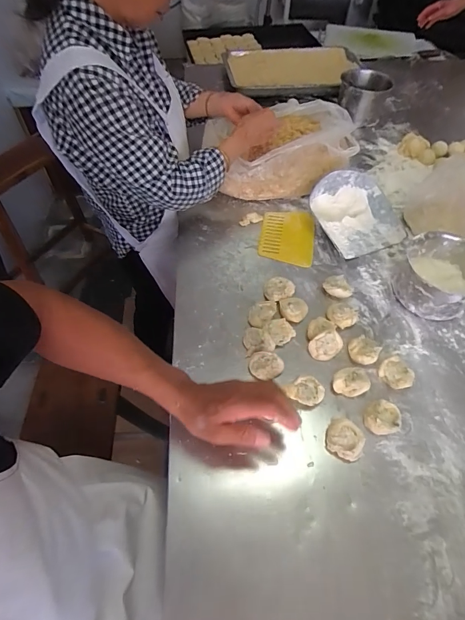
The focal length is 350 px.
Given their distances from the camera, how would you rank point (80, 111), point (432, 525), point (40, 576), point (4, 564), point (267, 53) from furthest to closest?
point (267, 53)
point (80, 111)
point (432, 525)
point (40, 576)
point (4, 564)

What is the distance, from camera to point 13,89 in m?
1.77

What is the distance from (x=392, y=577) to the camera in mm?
435

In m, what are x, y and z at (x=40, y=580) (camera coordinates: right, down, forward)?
(-0.171, 0.242, 0.312)

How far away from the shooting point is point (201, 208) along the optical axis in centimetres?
81.4

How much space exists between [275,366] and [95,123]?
1.698 ft

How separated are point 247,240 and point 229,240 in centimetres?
4.0

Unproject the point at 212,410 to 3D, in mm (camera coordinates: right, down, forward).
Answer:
(-26, 128, 448)

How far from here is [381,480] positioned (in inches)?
19.79

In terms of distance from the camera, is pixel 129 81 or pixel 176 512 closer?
pixel 176 512

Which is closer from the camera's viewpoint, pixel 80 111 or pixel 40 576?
pixel 40 576

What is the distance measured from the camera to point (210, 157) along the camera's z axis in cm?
72.7

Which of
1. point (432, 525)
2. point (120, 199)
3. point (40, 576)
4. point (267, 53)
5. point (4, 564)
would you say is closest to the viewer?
point (4, 564)

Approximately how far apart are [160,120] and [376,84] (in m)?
0.76

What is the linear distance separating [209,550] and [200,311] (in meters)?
0.38

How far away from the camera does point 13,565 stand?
29.0 centimetres

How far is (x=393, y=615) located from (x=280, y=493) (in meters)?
0.18

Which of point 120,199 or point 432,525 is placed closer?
point 432,525

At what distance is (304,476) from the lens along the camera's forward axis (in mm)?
504

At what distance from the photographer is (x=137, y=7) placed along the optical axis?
2.091 feet

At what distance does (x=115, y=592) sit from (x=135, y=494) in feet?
0.38

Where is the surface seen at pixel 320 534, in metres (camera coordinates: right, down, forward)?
(0.118, 0.300, 0.467)

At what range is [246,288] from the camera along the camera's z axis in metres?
0.71
